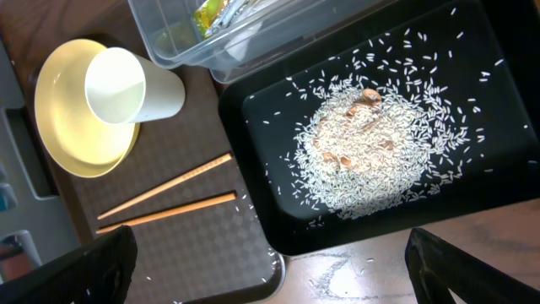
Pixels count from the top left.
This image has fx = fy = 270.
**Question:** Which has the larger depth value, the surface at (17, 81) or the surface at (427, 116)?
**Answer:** the surface at (17, 81)

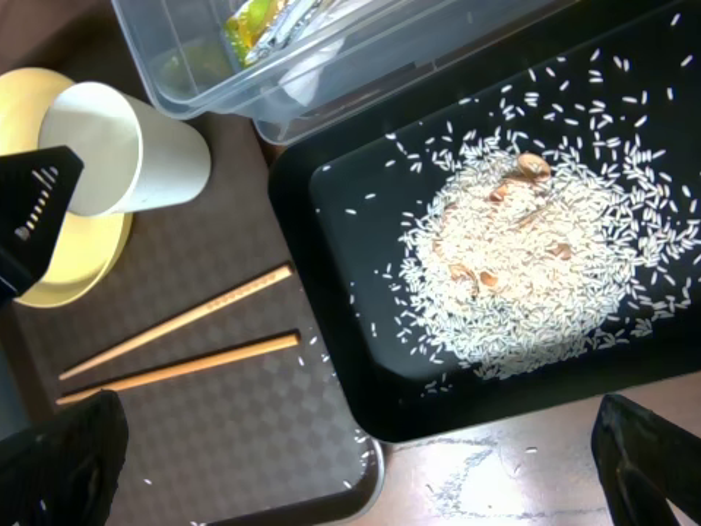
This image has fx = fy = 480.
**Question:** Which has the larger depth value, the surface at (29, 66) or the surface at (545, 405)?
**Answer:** the surface at (29, 66)

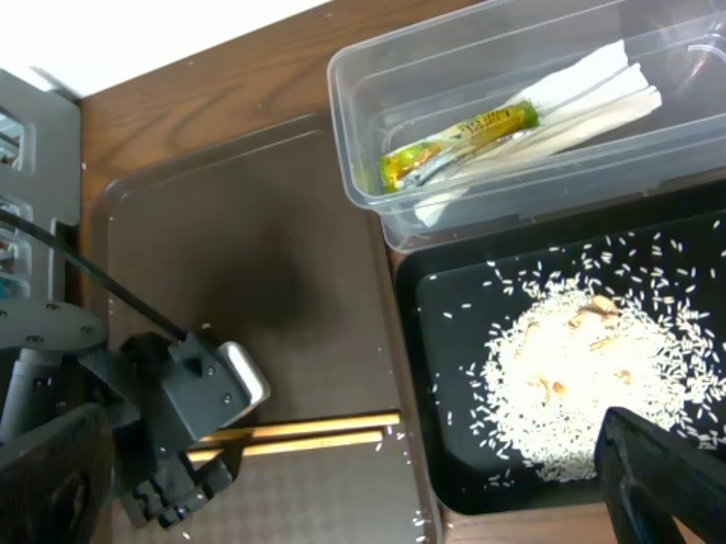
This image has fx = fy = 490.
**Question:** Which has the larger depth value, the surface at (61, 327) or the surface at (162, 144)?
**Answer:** the surface at (162, 144)

